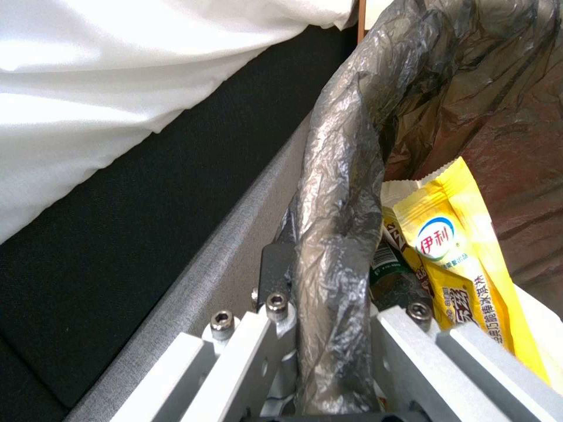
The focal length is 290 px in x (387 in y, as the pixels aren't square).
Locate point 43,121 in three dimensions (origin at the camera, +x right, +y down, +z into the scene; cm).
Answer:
(-17.6, -5.2, 21.1)

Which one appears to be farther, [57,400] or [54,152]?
[57,400]

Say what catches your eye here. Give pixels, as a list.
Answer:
- dark bottle (394, 275)
- yellow snack wrapper (464, 264)

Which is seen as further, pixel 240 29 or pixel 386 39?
pixel 240 29

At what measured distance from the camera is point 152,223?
0.352 meters

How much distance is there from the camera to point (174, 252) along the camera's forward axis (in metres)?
0.405

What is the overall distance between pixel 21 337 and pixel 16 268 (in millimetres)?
55

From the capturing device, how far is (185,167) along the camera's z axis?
375 millimetres

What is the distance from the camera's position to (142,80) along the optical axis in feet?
0.904

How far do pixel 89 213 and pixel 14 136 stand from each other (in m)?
0.087

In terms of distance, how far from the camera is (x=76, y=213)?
10.42 inches

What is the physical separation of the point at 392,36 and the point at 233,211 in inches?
16.30

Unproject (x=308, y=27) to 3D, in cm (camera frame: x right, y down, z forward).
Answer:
(5.6, -26.6, 54.4)

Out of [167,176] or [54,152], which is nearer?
[54,152]

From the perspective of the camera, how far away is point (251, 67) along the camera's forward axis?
433 mm

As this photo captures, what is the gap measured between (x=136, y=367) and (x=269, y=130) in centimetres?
36.1

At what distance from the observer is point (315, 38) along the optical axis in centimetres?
58.2

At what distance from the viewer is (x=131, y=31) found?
0.253m
